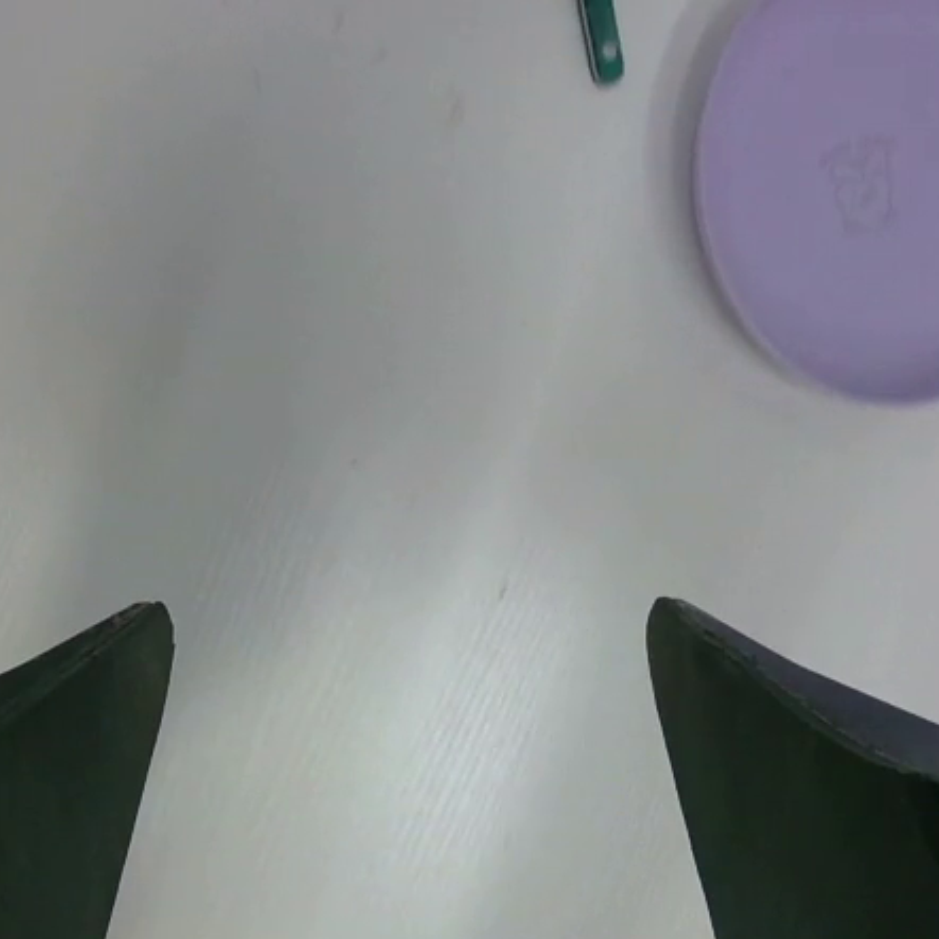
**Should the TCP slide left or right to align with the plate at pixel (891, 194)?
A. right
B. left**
A

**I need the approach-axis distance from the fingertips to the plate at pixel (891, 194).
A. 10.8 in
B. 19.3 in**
A

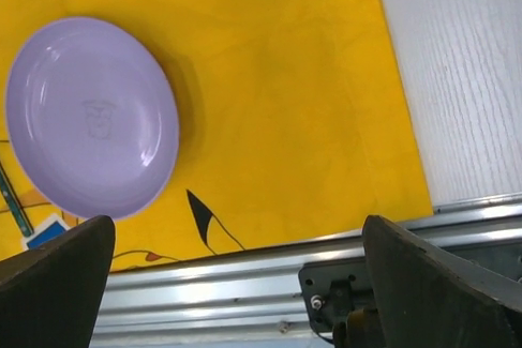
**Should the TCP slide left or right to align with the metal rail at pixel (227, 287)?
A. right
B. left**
B

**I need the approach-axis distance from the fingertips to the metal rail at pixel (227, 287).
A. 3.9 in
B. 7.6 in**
A

